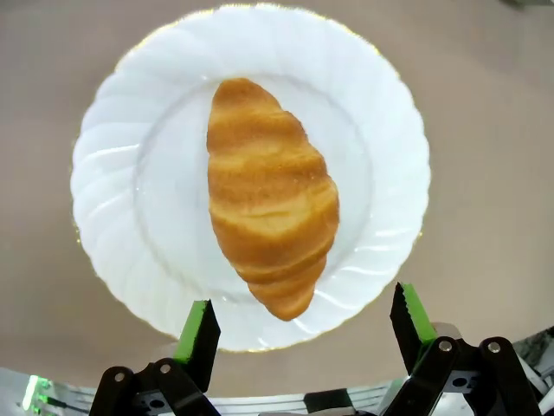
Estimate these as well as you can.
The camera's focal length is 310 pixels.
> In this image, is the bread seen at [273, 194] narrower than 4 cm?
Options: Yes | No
No
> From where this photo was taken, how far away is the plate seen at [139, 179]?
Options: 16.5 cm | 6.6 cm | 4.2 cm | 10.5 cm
16.5 cm
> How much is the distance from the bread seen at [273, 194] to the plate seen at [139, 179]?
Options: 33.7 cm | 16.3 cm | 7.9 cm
7.9 cm
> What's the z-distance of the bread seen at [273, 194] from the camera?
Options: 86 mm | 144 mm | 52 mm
144 mm
